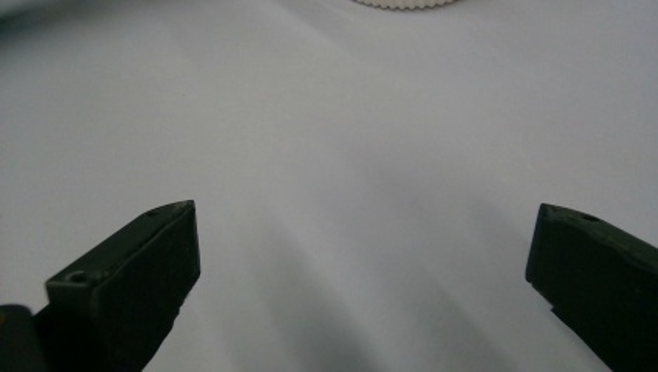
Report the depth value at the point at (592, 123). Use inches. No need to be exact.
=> 6 inches
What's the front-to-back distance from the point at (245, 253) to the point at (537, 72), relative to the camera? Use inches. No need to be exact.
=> 2 inches
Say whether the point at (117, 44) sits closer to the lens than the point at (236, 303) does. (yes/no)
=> No
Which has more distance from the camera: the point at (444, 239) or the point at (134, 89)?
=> The point at (134, 89)
